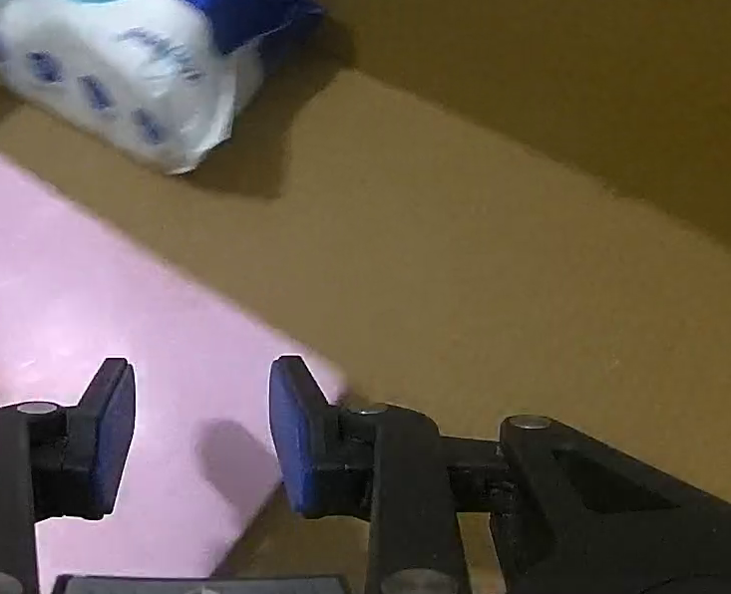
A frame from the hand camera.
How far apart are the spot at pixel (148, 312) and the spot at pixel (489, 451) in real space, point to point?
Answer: around 13.8 centimetres
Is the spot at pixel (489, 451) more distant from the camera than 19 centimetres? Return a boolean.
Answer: false
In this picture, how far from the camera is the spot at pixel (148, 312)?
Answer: around 20.8 centimetres
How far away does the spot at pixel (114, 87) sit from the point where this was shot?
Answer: around 22.0 centimetres
